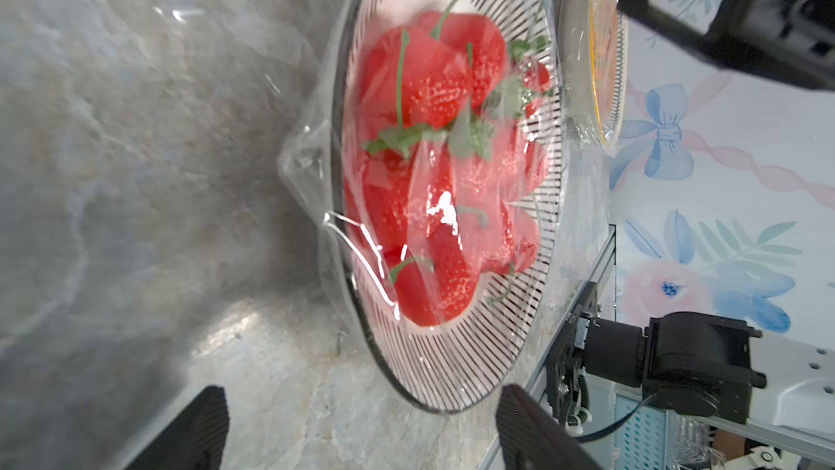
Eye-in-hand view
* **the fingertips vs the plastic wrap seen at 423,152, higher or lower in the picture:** Lower.
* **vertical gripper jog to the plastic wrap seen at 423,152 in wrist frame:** Up by 4.5 centimetres.
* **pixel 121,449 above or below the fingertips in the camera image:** Below.
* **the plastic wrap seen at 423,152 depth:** 12.4 centimetres.
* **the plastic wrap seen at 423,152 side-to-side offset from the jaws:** Right by 2.0 centimetres.
